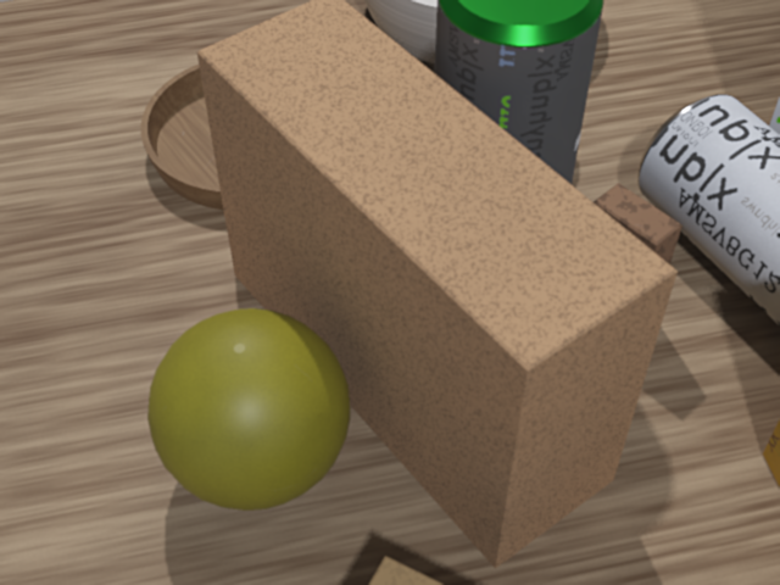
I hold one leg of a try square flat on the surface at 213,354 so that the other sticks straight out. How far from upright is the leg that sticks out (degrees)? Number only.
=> 12
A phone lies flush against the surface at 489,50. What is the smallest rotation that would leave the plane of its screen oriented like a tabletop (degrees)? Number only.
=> 90
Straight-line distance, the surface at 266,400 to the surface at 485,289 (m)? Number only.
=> 0.082
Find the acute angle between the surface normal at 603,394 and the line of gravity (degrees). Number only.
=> 90
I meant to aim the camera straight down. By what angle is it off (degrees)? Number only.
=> 40
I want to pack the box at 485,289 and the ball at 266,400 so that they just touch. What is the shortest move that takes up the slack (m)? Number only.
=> 0.006
